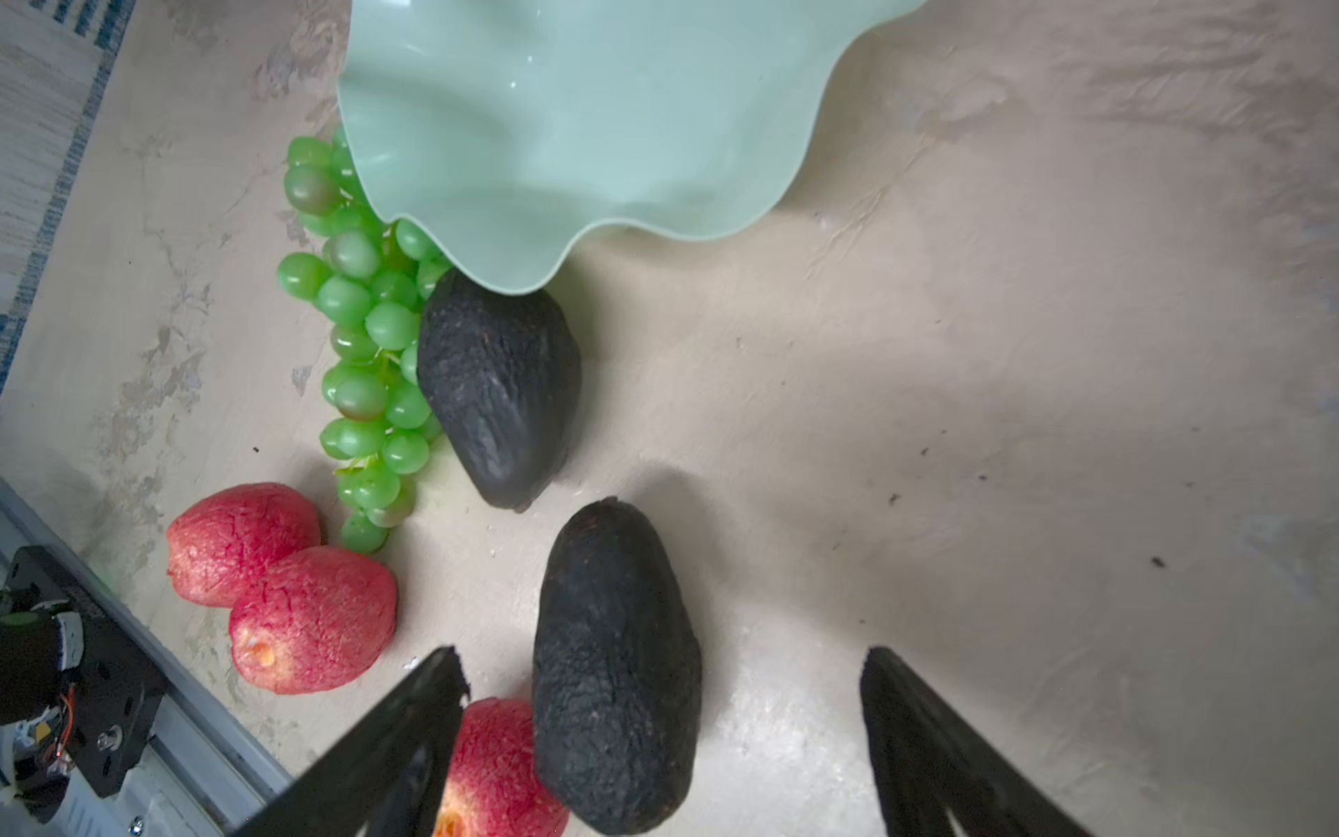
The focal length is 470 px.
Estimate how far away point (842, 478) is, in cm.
16.8
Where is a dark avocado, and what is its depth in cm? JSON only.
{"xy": [616, 643], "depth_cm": 14.0}
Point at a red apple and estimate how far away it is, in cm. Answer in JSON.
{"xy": [314, 620], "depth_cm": 18.9}
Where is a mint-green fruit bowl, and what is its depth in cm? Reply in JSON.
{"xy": [541, 120], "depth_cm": 23.3}
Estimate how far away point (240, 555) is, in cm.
21.2
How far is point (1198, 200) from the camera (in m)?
0.143
